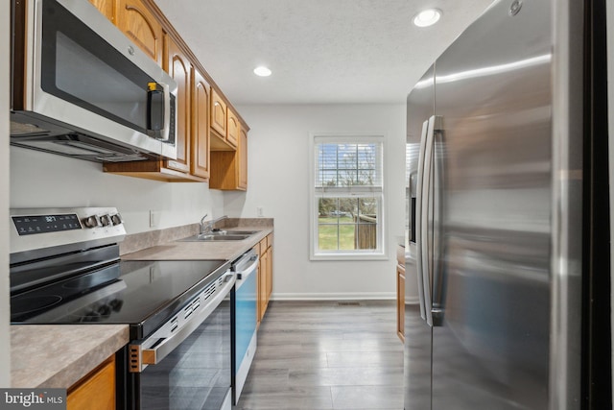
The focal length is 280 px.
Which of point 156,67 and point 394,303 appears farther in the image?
point 394,303

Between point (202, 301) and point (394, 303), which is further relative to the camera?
point (394, 303)

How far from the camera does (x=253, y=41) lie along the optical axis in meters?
2.18

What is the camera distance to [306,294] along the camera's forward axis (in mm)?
3531

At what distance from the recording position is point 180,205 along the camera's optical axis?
244cm

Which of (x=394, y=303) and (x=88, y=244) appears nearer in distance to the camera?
(x=88, y=244)

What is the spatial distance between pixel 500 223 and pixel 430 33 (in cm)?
194

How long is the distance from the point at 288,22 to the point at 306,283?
9.03 feet

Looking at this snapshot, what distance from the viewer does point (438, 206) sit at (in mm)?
1012

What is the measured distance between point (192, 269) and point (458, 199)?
1127 mm

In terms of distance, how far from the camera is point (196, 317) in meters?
1.00

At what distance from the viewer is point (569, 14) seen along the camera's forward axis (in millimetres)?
568

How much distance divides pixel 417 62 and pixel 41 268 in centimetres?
288

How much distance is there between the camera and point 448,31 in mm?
2068

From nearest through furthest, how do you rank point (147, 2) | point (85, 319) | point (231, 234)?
point (85, 319) < point (147, 2) < point (231, 234)

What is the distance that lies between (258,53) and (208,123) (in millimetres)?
759

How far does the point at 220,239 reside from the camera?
261 cm

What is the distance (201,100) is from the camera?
1987mm

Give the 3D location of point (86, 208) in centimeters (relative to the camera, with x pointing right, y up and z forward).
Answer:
(-100, -2, 128)

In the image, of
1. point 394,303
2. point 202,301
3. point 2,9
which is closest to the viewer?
point 2,9

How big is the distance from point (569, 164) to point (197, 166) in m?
1.83

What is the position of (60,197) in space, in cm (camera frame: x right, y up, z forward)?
(-107, 3, 123)

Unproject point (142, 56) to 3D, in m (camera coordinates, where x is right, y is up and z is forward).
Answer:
(-0.67, 0.61, 1.16)
